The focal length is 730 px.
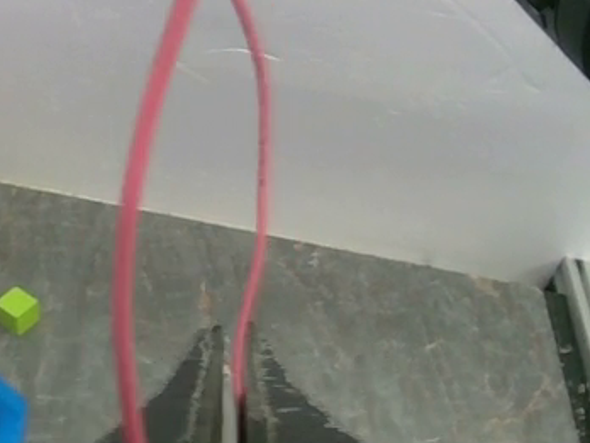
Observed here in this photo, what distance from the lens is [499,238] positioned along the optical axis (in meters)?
0.79

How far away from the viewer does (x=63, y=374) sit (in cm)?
56.5

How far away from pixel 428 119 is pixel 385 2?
123 millimetres

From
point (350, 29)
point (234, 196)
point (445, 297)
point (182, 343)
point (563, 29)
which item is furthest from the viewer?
point (234, 196)

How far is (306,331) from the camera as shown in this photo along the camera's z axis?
65.2 centimetres

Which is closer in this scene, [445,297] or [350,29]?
[350,29]

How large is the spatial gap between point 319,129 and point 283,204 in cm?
9.8

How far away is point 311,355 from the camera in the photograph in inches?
24.88

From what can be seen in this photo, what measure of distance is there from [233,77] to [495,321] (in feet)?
1.12

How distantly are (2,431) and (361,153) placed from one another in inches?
16.88

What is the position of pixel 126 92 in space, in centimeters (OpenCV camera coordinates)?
(-16.6, -12.5, 70.8)

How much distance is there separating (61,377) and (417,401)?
29.3 cm

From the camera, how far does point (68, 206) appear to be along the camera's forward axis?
0.72 meters

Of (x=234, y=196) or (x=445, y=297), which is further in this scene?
(x=234, y=196)

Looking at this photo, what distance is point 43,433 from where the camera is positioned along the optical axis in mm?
522

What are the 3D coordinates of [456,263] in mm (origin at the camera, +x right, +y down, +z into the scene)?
(175, 47, 812)

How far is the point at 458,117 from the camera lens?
70.7cm

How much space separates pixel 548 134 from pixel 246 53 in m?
0.29

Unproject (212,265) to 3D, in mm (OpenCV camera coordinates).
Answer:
(-80, 42, 691)

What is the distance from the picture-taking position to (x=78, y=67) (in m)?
0.69

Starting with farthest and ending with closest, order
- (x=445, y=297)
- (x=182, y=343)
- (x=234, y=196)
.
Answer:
(x=234, y=196) → (x=445, y=297) → (x=182, y=343)

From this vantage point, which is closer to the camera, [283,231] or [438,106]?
[438,106]

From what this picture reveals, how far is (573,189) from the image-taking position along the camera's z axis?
75.0cm
